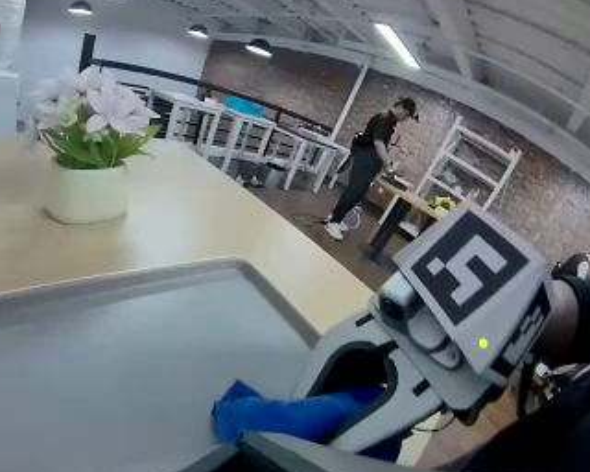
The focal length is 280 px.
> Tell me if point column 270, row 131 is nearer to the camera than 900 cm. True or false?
True.
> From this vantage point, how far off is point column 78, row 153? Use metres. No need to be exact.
0.28 m.
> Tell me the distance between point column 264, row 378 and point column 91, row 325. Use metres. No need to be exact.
0.17 m.
